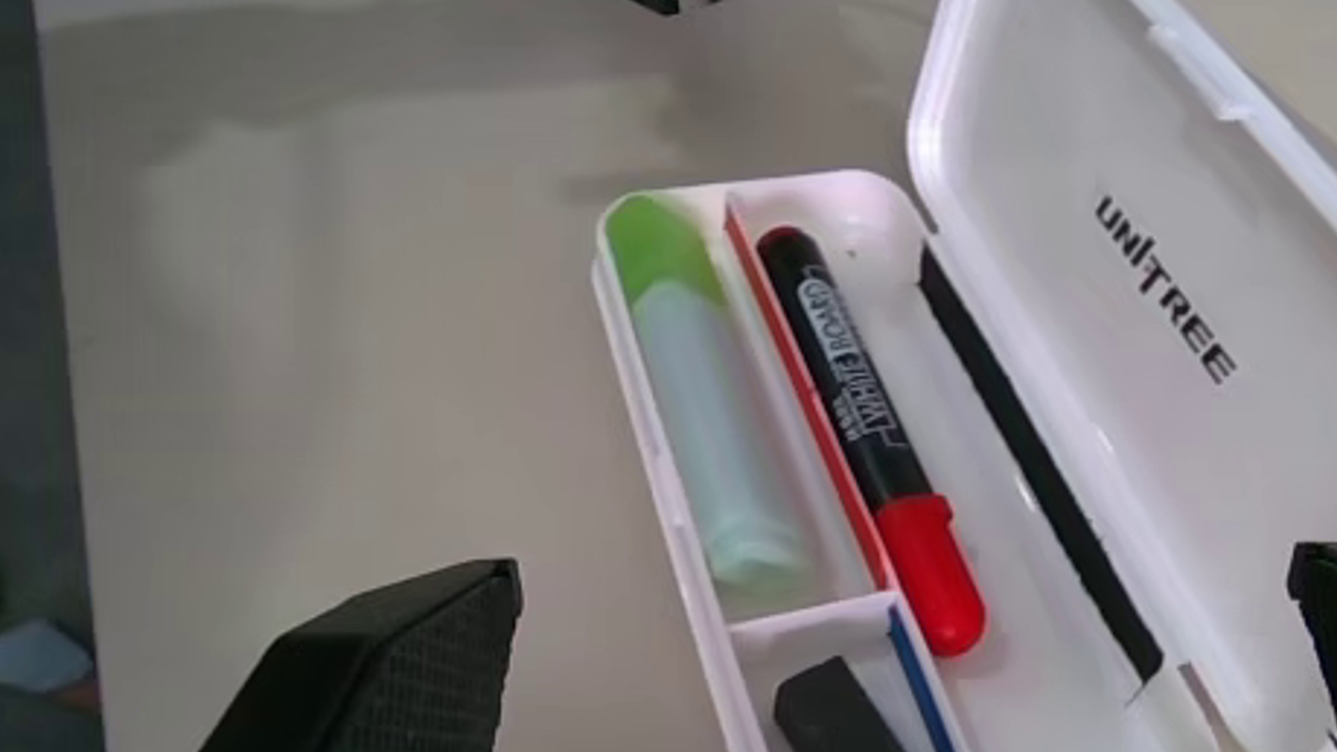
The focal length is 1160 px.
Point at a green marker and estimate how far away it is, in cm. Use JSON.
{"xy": [744, 520], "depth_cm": 26.3}
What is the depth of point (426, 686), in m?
0.080
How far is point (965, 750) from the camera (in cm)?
22.9
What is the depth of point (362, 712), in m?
0.069
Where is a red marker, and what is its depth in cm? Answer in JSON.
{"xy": [913, 514], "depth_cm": 25.8}
